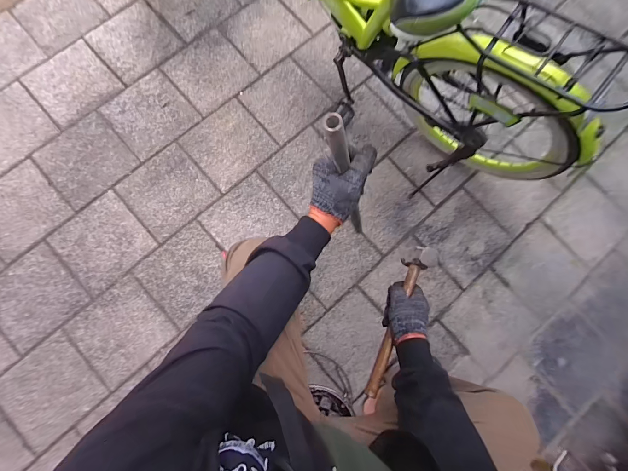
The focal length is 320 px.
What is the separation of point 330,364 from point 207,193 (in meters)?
0.664

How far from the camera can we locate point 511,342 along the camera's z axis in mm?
1009

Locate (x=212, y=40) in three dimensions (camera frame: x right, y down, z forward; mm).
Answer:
(-359, -690, 1132)

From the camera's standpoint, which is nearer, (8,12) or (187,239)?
(187,239)

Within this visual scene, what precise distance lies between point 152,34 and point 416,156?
1.032 m

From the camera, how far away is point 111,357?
0.945 m

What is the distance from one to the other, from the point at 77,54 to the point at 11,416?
3.752 ft

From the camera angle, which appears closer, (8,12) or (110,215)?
(110,215)

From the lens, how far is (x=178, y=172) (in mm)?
1046

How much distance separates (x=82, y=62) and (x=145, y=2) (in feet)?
1.009

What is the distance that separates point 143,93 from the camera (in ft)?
3.547

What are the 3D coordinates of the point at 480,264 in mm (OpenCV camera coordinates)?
(549, 96, 1055)

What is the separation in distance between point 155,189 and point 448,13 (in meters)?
0.912

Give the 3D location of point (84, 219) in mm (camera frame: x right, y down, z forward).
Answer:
(-714, -50, 999)

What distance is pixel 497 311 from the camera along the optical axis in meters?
1.024

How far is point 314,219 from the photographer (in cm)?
50.1

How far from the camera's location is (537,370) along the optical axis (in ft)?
3.312

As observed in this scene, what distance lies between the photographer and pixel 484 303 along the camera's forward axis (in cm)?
102.7

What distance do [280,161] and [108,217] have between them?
57.1cm

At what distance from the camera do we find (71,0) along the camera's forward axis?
44.15 inches
